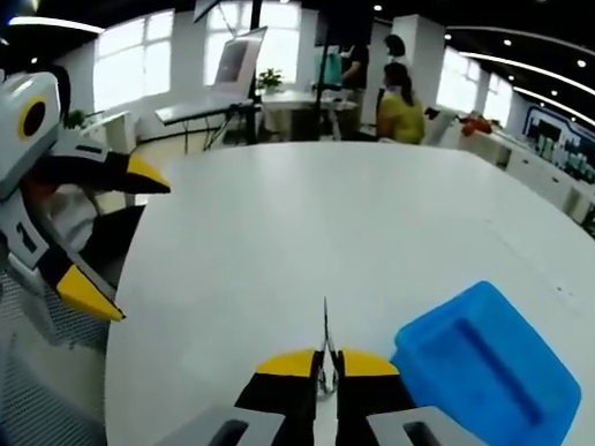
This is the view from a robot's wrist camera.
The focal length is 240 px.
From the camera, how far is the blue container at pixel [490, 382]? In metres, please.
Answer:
~0.127 metres
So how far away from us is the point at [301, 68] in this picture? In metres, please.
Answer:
~3.578 metres
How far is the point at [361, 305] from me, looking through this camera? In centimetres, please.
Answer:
~21.9 centimetres
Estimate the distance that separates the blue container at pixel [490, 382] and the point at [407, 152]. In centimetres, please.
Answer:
~68.8 centimetres
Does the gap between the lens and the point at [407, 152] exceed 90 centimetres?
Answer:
no
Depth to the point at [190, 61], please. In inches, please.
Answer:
~128.2 inches
